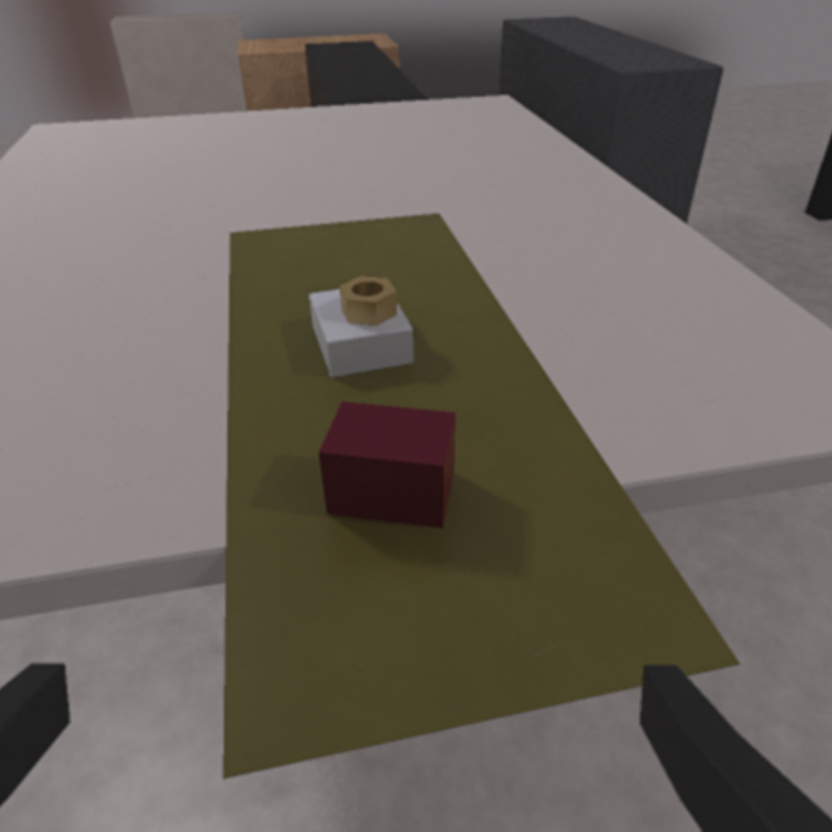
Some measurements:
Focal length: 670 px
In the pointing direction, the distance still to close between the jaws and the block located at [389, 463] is 24.1 cm.
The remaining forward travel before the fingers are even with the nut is 39.3 cm.
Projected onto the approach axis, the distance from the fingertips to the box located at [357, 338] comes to 38.5 cm.
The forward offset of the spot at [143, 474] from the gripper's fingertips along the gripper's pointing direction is 30.2 cm.
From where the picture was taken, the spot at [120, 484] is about 41.3 cm away.
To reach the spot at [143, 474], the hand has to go left.
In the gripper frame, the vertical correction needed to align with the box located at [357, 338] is 3.8 cm up.
